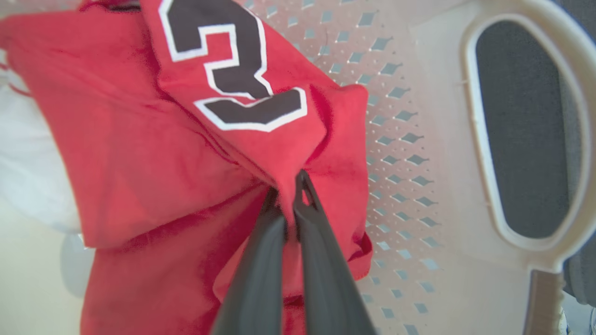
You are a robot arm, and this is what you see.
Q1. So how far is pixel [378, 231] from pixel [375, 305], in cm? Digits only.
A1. 4.2

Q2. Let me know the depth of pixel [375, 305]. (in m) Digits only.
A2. 0.131

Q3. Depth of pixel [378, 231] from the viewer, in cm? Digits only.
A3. 14.2

